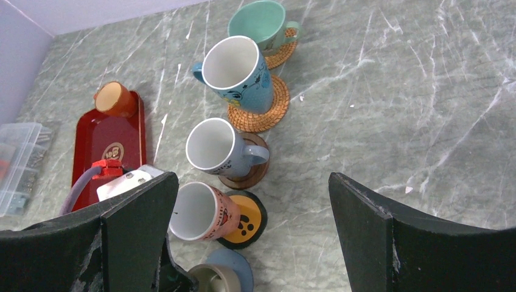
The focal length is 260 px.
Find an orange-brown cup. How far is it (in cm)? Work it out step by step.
Location: (115, 100)
Edge pixels: (100, 88), (129, 116)
Size in the image = √((129 − 100)² + (116 − 88)²) = 40 px
Physical size ≈ 7.3 cm
Depth = focal length × physical size / size in the image = 260 × 7.3 / 40 = 47.5 cm
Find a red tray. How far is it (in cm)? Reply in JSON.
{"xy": [110, 136], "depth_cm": 53.2}
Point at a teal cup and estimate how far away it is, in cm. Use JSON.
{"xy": [258, 22], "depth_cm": 43.5}
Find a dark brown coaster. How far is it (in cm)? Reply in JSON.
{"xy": [242, 182], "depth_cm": 38.9}
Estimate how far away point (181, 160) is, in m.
0.45
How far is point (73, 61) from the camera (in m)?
0.69
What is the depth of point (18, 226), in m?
0.54
